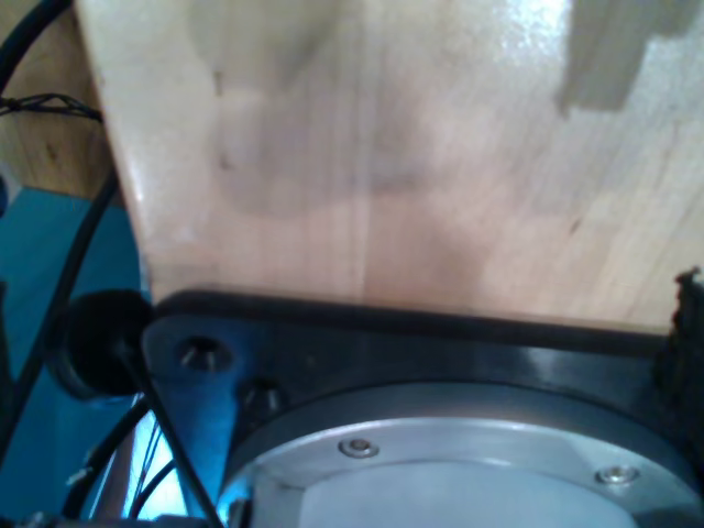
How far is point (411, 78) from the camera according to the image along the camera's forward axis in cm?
9.8

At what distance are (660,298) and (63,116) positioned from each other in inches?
48.16

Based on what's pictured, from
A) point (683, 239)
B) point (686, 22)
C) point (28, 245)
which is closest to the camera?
point (686, 22)

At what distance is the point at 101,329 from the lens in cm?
14.6

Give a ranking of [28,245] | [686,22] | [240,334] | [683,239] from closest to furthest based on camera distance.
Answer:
[686,22]
[683,239]
[240,334]
[28,245]

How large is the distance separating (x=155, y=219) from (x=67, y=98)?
113.8 cm

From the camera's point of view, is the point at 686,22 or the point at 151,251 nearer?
the point at 686,22

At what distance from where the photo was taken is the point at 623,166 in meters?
0.105

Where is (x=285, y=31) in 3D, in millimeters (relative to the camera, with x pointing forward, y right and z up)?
(94, -9, 33)

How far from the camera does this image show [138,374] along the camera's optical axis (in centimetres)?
14.6

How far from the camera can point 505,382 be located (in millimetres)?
134

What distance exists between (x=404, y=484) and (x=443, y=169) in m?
0.065

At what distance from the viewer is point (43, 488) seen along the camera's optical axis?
1.030 meters

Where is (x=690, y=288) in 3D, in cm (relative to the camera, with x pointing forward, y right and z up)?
(12.4, 6.2, -0.4)

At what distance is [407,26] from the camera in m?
0.092

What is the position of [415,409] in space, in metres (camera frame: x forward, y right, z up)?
(0.130, 0.013, -0.027)

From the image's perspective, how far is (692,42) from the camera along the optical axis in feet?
0.297

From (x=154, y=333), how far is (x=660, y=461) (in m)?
0.106

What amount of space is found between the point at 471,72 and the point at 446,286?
0.044m

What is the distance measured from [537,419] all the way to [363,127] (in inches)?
2.59

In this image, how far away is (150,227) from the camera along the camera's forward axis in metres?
0.123

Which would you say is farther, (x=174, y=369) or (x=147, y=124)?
(x=174, y=369)

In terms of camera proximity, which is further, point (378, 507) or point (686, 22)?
point (378, 507)
